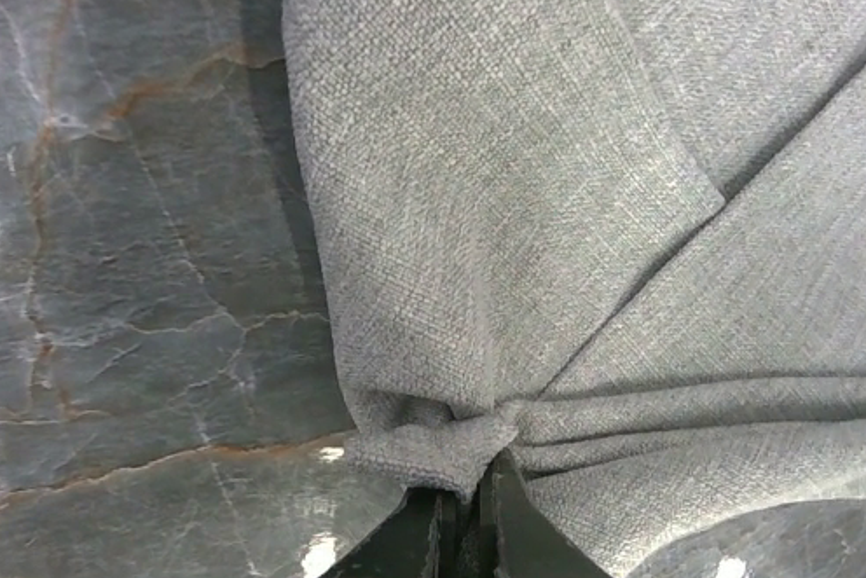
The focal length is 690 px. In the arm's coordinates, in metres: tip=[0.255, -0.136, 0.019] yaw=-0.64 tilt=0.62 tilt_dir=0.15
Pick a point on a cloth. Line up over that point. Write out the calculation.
Cloth: pixel (666, 224)
Going straight down, the gripper lands at: (450, 440)
Offset right in the picture ~ 0.055 m
Offset up in the picture ~ 0.045 m
Picture right, in the arm's axes = (cos(yaw), sin(yaw)) = (cos(-0.64), sin(-0.64)) = (0.802, -0.597)
Picture up, in the arm's axes = (-sin(yaw), cos(yaw)) = (0.597, 0.802)
Move = offset right * picture right + offset up * picture up = 0.055 * (0.802, -0.597) + 0.045 * (0.597, 0.802) = (0.071, 0.003) m
Target = tip + move = (0.255, -0.136) + (0.071, 0.003) = (0.326, -0.133) m
Length of the move = sqrt(0.071**2 + 0.003**2) = 0.071 m
Lined up before moving (within 0.02 m)? 0.071 >= 0.02, so no
